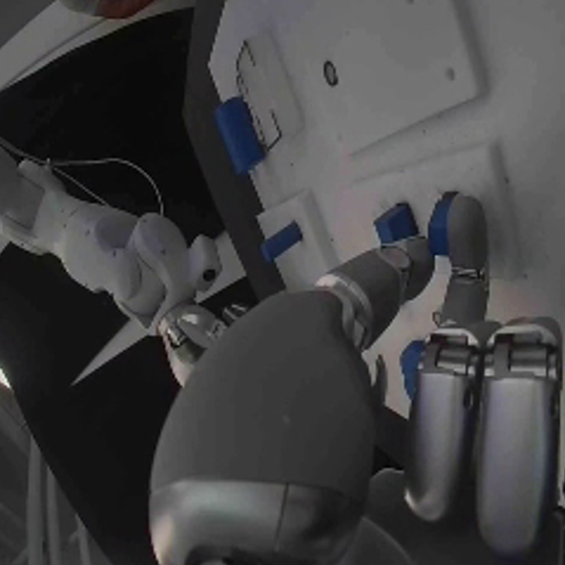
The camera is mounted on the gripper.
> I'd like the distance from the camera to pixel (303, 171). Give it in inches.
10.6
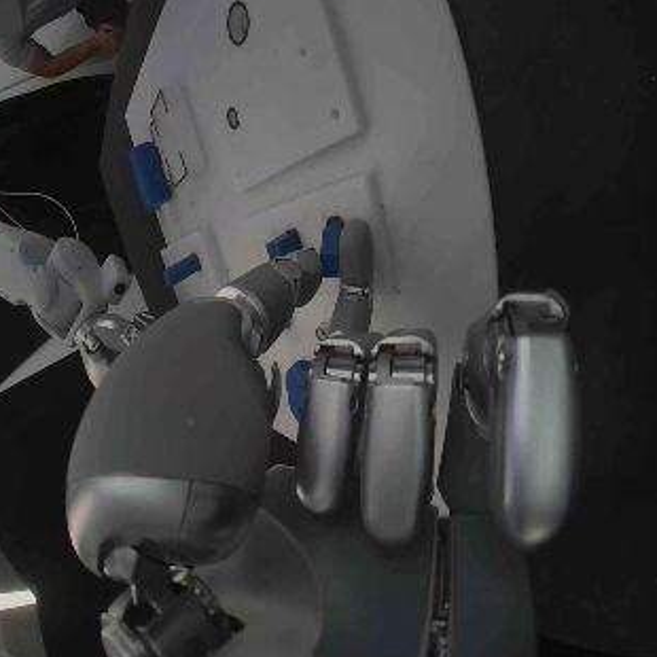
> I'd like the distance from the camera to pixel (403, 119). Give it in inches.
4.3
